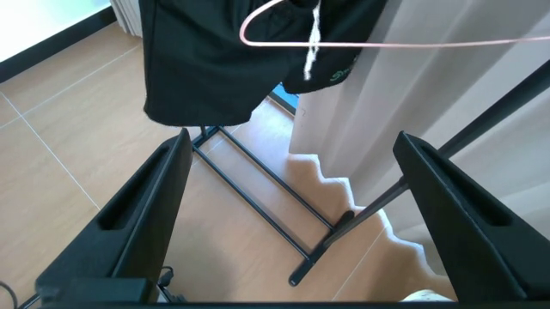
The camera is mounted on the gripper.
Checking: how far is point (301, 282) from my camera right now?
1113 millimeters
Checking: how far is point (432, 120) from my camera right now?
652 millimeters
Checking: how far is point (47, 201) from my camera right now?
1170 millimeters
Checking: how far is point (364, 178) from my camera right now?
1079 millimeters
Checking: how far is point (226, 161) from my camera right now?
1331 millimeters
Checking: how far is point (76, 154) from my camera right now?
1275 millimeters
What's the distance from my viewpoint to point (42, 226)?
1122 millimeters
